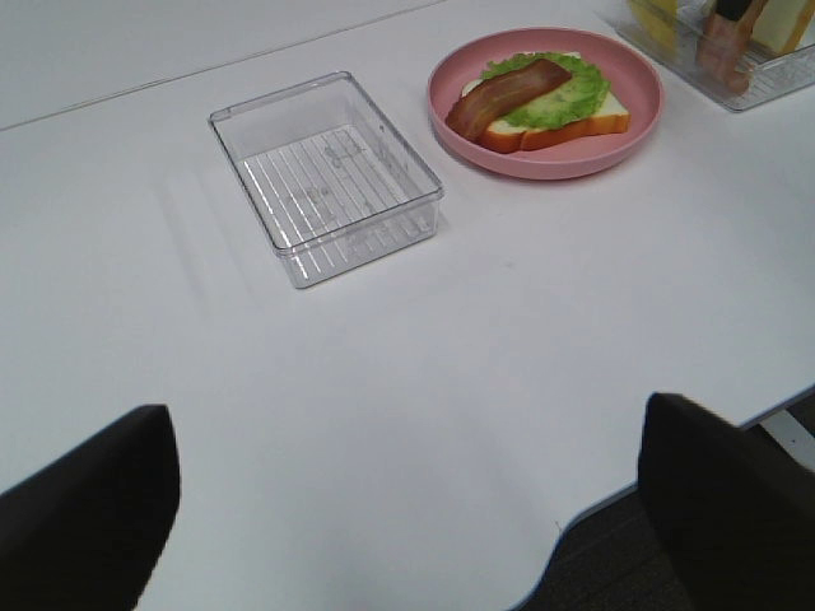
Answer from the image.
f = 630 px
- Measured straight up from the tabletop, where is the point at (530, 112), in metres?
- It's 0.027 m up.
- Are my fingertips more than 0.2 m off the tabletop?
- Yes
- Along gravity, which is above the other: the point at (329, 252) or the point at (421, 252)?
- It's the point at (329, 252).
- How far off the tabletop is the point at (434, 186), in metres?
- It's 0.041 m up.
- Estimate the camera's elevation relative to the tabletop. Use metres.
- The camera is at 0.359 m.
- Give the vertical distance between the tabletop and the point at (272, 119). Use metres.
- It's 0.027 m up.
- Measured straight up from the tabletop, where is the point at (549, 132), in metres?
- It's 0.021 m up.
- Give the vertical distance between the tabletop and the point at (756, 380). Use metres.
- Its height is 0.000 m.
